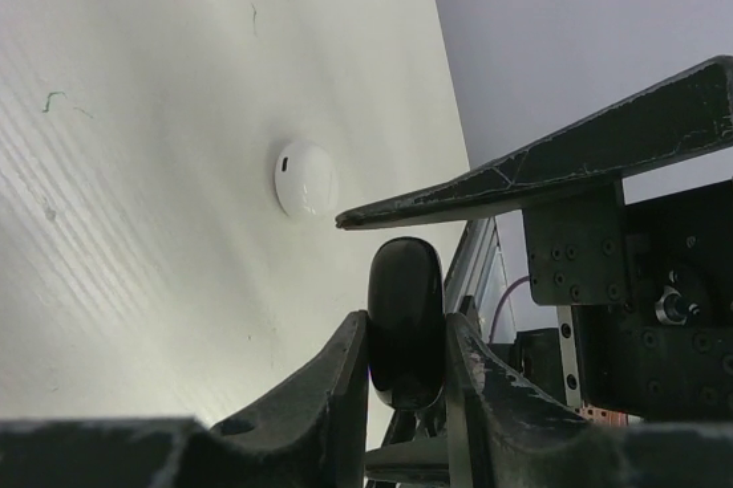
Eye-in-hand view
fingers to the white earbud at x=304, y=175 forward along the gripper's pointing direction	13.8 cm
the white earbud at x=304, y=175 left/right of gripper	left
